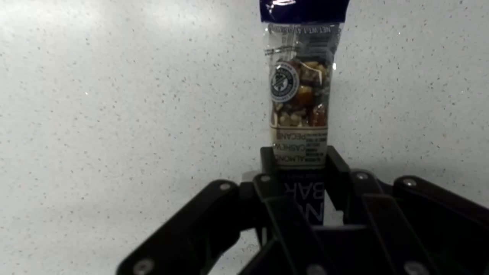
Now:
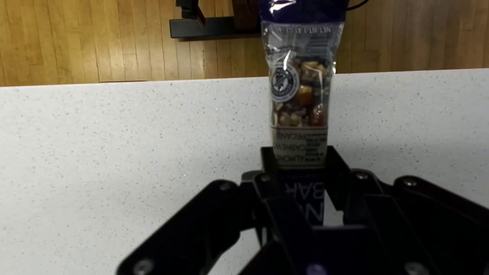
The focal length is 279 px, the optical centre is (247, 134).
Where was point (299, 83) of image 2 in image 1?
moved
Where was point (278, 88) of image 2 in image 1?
moved
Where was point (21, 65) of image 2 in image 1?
out of view
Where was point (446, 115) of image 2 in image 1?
out of view
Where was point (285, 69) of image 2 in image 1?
moved
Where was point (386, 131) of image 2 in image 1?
[411, 56]
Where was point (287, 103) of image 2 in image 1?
moved
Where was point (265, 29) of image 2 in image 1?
moved
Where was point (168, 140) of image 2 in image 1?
[98, 50]
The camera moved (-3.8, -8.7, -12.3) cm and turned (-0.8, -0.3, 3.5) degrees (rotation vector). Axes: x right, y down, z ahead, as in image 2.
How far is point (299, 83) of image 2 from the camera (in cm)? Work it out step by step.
Match in image 1: it moved, so can't triangulate
Depth by eye ≈ 14.0 cm
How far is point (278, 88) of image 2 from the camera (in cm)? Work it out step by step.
Match in image 1: it moved, so can't triangulate
Depth by eye ≈ 14.3 cm
